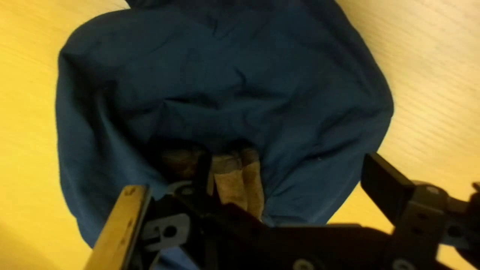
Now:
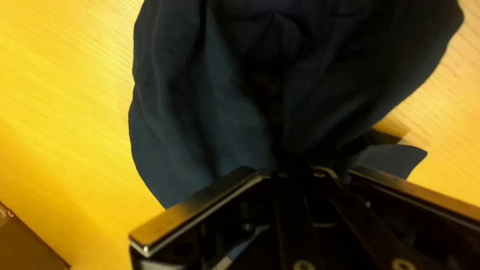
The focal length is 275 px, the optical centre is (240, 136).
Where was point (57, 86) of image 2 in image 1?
[12, 174]
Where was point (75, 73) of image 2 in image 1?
[23, 162]
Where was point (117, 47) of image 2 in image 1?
[48, 140]
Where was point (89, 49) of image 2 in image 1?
[28, 144]
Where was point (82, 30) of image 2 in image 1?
[19, 131]
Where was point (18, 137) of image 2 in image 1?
out of view
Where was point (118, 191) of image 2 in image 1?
[83, 251]
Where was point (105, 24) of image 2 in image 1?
[34, 125]
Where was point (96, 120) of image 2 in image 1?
[48, 196]
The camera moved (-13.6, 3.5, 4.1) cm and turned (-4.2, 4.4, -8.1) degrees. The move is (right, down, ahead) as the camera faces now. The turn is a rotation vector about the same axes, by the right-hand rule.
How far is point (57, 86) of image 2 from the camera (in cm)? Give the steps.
In image 1: (12, 174)
Lens distortion: small
Without the rotation = (12, 174) rotated by (4.2, -4.4, 8.1) degrees = (-27, 119)
Shift in x = -27 - 57 = -84 px
Pixels from centre = -27 - 240 = -267 px
Depth = (focal length · move right - pixels from centre · move ahead) / shift = (275 · (-13.6) - (-267) · 4.1) / (-84) = (-3740 - (-1094.7)) / (-84) = -2645.3 / (-84) = 31.5 cm
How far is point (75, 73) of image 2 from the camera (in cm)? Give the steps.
In image 1: (23, 162)
Lens distortion: small
Without the rotation = (23, 162) rotated by (4.2, -4.4, 8.1) degrees = (-14, 108)
Shift in x = -14 - 75 = -89 px
Pixels from centre = -14 - 240 = -254 px
Depth = (focal length · move right - pixels from centre · move ahead) / shift = (275 · (-13.6) - (-254) · 4.1) / (-89) = (-3740 - (-1041.4)) / (-89) = -2698.6 / (-89) = 30.3 cm
